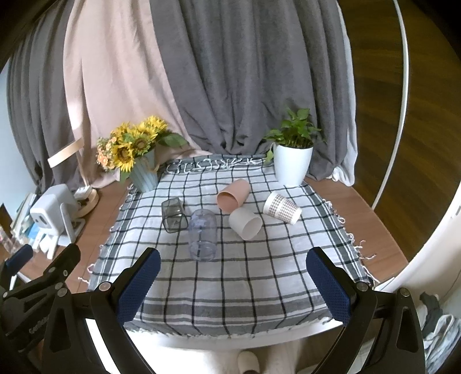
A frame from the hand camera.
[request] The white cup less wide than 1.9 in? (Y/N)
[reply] N
